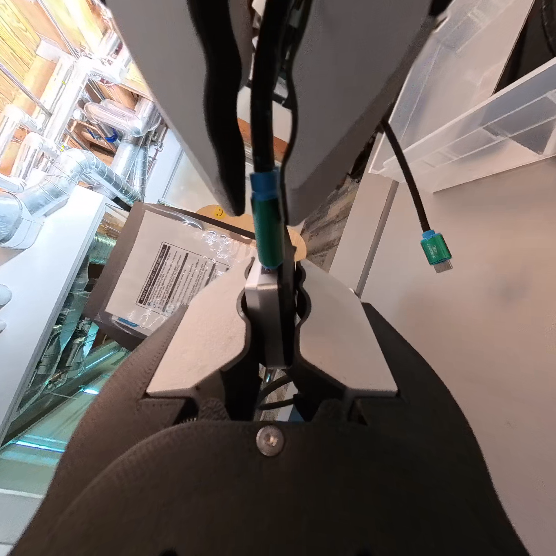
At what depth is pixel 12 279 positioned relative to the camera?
2.232 metres

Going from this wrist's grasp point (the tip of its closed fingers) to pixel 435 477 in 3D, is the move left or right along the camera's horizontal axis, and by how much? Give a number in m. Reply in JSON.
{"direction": "right", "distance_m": 0.031}

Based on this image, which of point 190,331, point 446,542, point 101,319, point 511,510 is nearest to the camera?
point 446,542

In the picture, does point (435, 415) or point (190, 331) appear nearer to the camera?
point (435, 415)

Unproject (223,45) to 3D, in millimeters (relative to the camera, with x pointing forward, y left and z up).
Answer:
(56, 13, 56)

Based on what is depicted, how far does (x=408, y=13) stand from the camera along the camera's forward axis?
1.63 inches

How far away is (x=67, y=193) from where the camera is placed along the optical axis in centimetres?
221.9

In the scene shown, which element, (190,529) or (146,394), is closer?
(190,529)

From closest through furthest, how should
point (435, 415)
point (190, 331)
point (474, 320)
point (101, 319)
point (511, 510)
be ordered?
point (435, 415), point (190, 331), point (511, 510), point (474, 320), point (101, 319)

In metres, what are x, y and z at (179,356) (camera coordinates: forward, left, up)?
(0.072, 0.030, -0.024)

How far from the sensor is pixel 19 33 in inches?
83.44

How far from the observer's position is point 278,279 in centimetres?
8.8

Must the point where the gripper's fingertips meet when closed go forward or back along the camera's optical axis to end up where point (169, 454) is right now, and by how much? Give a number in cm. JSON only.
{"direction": "back", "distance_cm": 9.7}

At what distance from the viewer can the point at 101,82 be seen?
250.6 centimetres

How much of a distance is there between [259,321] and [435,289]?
0.911ft

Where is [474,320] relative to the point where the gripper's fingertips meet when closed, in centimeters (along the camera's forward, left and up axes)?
(8.3, -19.3, -5.0)

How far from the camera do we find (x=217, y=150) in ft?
0.217

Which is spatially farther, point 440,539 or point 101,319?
point 101,319

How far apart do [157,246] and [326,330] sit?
0.444 metres

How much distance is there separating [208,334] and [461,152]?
0.309 m

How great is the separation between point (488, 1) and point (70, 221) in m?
3.133

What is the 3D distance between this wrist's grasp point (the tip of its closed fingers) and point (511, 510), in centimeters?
23.2

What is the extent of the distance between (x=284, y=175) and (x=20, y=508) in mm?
3716

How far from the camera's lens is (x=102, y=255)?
11.593ft

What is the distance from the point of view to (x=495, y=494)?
0.151 feet

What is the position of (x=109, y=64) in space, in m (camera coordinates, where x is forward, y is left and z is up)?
(2.279, 1.643, 2.084)

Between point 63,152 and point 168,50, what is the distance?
3090 millimetres
